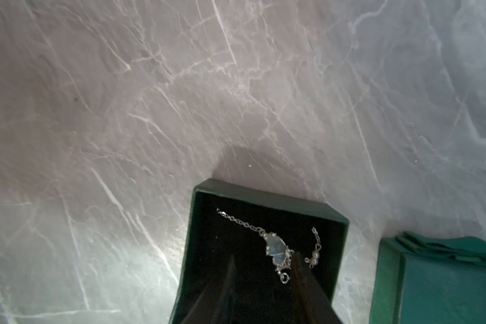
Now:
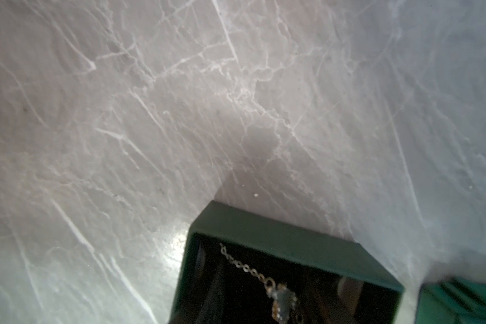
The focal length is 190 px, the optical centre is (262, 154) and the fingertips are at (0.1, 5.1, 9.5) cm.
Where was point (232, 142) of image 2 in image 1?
[232, 125]
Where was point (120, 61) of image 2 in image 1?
[149, 63]
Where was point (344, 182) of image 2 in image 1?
[318, 156]
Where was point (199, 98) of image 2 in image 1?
[207, 91]
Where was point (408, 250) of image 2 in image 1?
[369, 210]
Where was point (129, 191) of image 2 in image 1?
[152, 162]
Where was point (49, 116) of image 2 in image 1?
[93, 104]
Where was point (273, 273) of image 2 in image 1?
[262, 225]
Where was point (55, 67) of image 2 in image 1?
[100, 68]
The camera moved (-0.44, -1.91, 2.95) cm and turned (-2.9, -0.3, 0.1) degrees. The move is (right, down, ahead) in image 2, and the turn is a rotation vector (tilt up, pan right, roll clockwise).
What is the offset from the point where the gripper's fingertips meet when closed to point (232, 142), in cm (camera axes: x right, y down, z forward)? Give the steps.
In image 1: (232, 125)
Lens distortion: small
Without the rotation = (232, 125) rotated by (2.9, 0.3, -0.1) degrees = (233, 115)
Disparity in y = 115 - 142 = -27 px
Pixels from centre = 115 - 154 = -39 px
Depth = (focal length * move down - pixels from centre * move ahead) / disparity = (190 * (-1.91) - (-39) * 2.95) / (-27) = (-362.9 - (-115.05)) / (-27) = -247.85 / (-27) = 9.2 cm
Right of the camera = (x - centre x) * depth / focal length = (232 - 262) * 9.2 / 190 = -1.5 cm
Down from the camera = (y - centre y) * depth / focal length = (142 - 154) * 9.2 / 190 = -0.6 cm
From the fingertips = (right, down, depth) - fingertips = (-1.5, -0.6, 9.2) - (0.1, 5.1, 9.5) = (-1.6, -5.7, -0.3) cm
Would the fingertips close on that exact spot? no
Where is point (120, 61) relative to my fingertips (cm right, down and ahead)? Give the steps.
In image 1: (149, 63)
Lens distortion: small
Without the rotation = (149, 63) rotated by (2.9, 0.3, -0.1) degrees = (147, 51)
Disparity in x = 147 - 120 = 27 px
Pixels from centre = 147 - 262 = -115 px
Depth = (focal length * move right - pixels from centre * move ahead) / disparity = (190 * (-0.44) - (-115) * 2.95) / 27 = (-83.6 - (-339.25)) / 27 = 255.65 / 27 = 9.5 cm
Right of the camera ~ -7.1 cm
Down from the camera ~ -4.3 cm
From the fingertips = (right, down, depth) - fingertips = (-7.1, -4.3, 9.5) - (0.1, 5.1, 9.5) = (-7.2, -9.4, 0.0) cm
Would the fingertips close on that exact spot? no
